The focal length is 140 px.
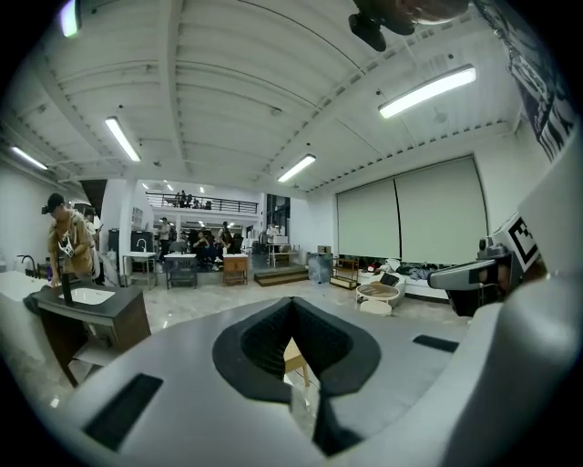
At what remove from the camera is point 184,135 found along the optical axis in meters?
1.709

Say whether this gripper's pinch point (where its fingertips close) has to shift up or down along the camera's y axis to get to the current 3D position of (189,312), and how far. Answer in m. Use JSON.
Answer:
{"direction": "down", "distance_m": 1.226}

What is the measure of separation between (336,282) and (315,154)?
3055 millimetres

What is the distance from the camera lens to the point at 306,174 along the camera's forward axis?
3516mm

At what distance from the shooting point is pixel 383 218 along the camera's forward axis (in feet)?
9.274

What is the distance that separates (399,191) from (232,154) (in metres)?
3.676

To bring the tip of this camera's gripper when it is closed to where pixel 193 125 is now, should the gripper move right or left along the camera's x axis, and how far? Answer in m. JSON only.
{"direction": "left", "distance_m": 1.485}

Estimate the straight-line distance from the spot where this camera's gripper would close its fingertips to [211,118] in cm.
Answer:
247.0

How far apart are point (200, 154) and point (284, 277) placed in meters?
3.663

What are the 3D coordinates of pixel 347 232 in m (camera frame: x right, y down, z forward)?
(1.657, 0.009, 3.714)

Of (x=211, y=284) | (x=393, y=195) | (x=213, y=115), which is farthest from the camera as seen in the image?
(x=211, y=284)

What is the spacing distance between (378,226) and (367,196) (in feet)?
2.707

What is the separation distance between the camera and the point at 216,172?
3.212 m

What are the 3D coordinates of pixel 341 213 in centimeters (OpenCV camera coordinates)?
(154.4, -53.3, 390.4)

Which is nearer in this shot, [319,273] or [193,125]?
[193,125]

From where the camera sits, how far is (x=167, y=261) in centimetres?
247.6

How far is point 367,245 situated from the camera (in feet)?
10.464

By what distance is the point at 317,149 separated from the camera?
2.384m

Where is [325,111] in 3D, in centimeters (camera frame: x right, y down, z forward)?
(47.9, -157.3, 142.7)

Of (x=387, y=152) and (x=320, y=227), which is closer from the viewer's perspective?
(x=387, y=152)

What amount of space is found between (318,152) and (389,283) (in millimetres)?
2877

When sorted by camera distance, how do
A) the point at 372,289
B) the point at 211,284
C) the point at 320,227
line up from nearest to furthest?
the point at 372,289 → the point at 211,284 → the point at 320,227

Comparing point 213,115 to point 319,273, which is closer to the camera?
point 213,115

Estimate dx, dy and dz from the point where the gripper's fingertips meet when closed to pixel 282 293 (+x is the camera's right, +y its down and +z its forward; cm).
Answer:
(-14.6, 130.8, 277.6)

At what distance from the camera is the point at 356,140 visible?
201.2cm

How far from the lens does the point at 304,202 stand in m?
4.996

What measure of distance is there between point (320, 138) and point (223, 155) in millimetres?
1944
